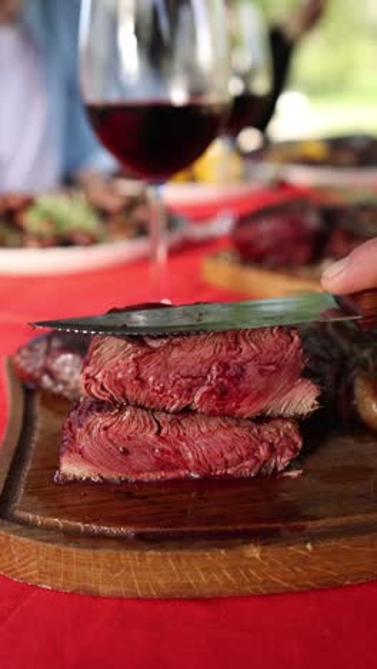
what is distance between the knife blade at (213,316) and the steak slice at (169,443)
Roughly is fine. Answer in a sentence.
The distance is about 50 millimetres.

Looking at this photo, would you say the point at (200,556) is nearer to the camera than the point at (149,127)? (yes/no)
yes

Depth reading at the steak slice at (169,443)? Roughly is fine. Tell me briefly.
Close to 476 millimetres.

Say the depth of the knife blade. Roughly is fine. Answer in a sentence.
It's about 487 millimetres away.

